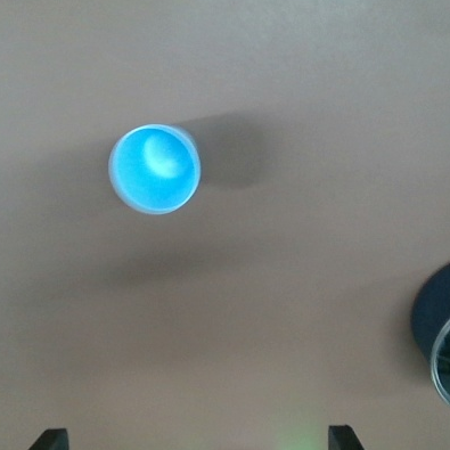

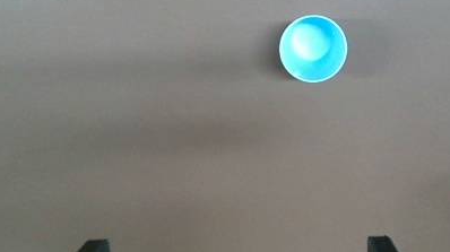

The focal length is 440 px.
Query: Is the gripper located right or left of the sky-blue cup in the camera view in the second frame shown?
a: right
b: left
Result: b: left
